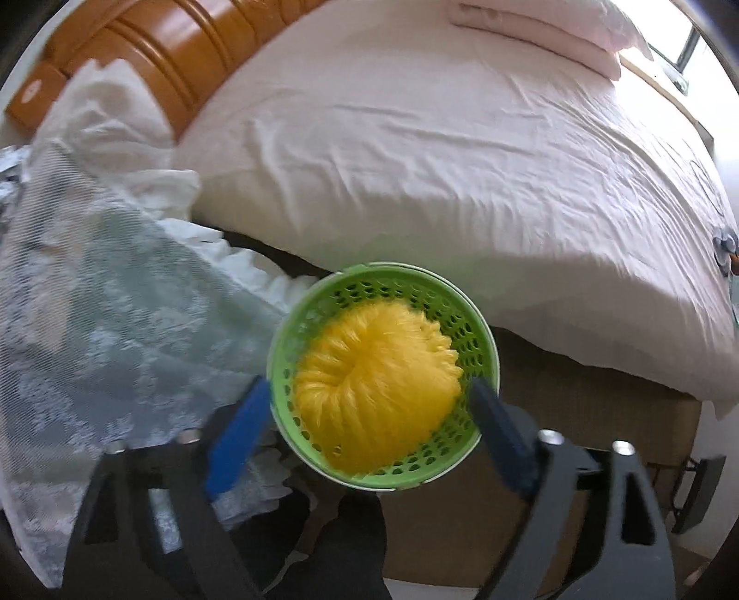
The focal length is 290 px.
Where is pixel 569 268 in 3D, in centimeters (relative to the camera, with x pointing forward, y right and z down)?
(33.5, 28.9, -5.1)

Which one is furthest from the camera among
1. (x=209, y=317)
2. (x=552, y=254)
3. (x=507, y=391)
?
(x=507, y=391)

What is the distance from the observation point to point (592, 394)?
0.710 meters

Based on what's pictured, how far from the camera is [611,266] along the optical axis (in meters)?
0.312

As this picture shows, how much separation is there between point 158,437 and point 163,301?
0.595 feet

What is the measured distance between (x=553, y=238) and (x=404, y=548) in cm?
96.9

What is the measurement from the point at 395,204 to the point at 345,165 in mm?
109

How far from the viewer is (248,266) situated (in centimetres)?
36.1

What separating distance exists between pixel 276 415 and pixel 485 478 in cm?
75.8

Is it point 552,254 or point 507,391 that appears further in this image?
point 507,391

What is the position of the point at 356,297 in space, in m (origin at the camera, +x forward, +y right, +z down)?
(0.390, -0.017, -0.009)

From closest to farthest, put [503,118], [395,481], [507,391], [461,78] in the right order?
1. [395,481]
2. [503,118]
3. [461,78]
4. [507,391]

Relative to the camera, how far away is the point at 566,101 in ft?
1.396

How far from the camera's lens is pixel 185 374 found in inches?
11.24

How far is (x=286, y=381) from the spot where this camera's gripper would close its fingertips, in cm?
23.5

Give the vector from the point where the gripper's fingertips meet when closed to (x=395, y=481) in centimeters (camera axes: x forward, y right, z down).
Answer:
(14.5, 2.9, 16.2)

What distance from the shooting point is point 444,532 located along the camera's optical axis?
0.682 meters

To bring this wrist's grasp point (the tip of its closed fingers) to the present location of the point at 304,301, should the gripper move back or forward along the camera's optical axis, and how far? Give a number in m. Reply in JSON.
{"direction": "forward", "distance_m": 0.200}

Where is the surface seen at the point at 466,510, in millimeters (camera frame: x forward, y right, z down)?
(697, 313, 660)

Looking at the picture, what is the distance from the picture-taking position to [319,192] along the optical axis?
0.408m

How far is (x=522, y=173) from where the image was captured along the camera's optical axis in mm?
377

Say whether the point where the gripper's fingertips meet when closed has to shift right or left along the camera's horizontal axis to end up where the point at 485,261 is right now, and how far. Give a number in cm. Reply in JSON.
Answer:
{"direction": "right", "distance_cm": 15.8}

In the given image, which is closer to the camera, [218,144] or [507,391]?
[218,144]

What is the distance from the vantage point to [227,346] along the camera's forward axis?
0.335m

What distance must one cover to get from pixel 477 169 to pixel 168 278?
44.1 cm

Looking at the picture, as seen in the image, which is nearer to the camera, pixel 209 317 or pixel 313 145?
pixel 209 317

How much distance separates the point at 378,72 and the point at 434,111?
195 mm
